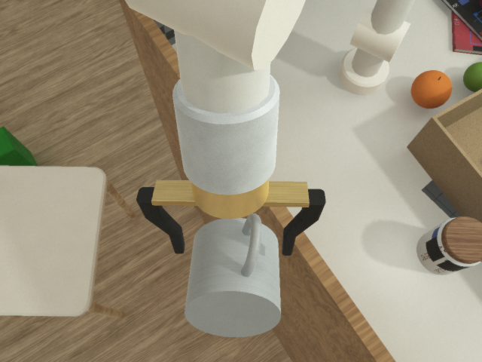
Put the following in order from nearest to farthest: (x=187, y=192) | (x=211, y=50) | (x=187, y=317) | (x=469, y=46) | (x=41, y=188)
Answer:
(x=211, y=50), (x=187, y=192), (x=187, y=317), (x=469, y=46), (x=41, y=188)

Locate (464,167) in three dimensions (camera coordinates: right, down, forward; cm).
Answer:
(37.2, -2.3, 73.4)

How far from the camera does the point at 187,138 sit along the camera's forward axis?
0.282m

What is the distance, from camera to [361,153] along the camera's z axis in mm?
853

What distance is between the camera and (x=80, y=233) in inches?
50.27

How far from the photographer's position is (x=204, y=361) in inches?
62.36

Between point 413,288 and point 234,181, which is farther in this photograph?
point 413,288

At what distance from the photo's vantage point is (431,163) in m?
0.810

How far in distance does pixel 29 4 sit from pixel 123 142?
0.906 m

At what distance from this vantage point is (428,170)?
0.831 m

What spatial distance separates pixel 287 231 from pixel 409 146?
1.828 feet

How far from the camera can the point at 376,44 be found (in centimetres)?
77.3

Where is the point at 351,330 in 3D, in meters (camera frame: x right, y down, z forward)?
(0.143, 0.194, 0.572)

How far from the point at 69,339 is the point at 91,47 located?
1.287 meters

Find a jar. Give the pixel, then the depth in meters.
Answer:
(451,246), 0.676 meters

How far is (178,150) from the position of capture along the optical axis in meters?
1.225

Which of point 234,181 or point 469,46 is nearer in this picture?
point 234,181

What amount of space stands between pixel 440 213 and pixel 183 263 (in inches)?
43.47
